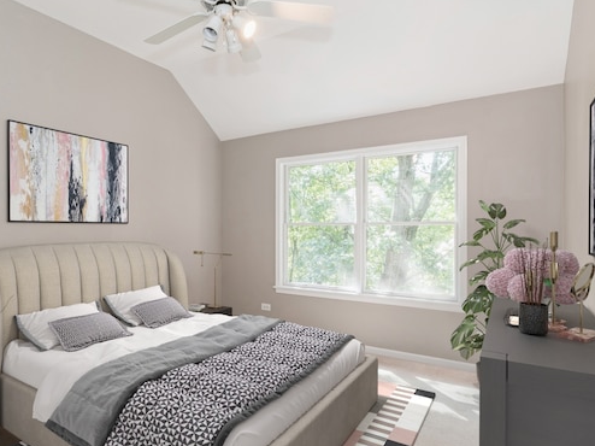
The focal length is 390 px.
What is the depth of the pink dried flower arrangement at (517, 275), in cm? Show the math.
Edges: (489, 273), (576, 276)
Real size ~ 34.4 cm
Apparent size = sqrt((576 - 489)**2 + (276 - 273)**2) = 87 px
Distance = focal length * real size / apparent size = 390 * 34.4 / 87 = 154.2 cm
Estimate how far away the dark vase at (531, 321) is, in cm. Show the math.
Edges: (534, 303), (534, 336)
Real size ~ 12.0 cm
Apparent size = 336 - 303 = 33 px
Distance = focal length * real size / apparent size = 390 * 12.0 / 33 = 141.8 cm
